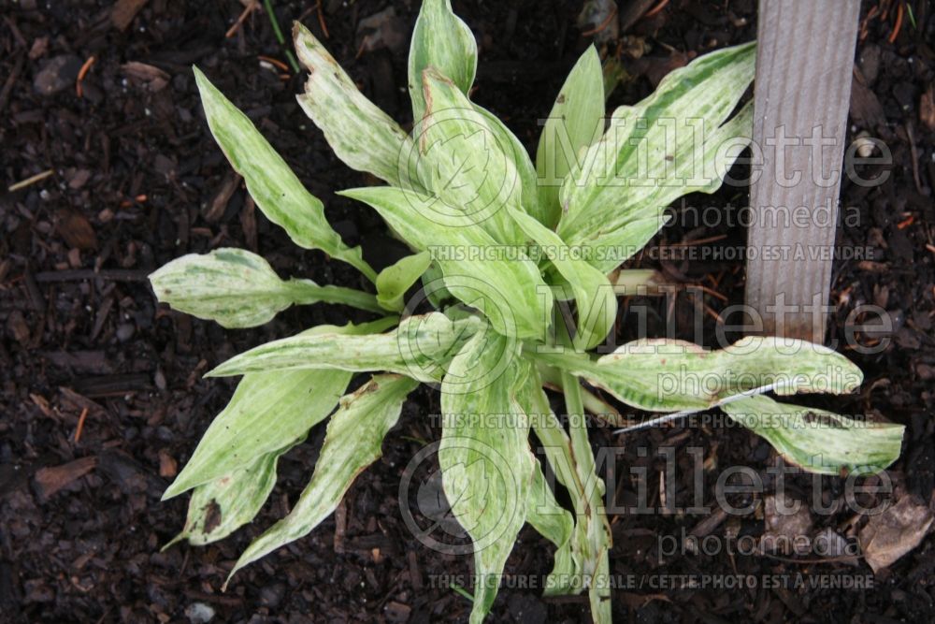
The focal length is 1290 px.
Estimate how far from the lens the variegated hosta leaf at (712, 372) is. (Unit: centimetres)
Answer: approximately 50.1 cm
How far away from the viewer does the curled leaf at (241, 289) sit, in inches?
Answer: approximately 21.8 in
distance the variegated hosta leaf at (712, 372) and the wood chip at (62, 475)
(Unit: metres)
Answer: approximately 0.301 m
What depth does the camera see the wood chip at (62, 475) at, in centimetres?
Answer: approximately 59.3 cm
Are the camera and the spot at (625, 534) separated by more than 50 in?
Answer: no
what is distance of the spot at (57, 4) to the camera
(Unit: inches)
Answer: approximately 24.2 in
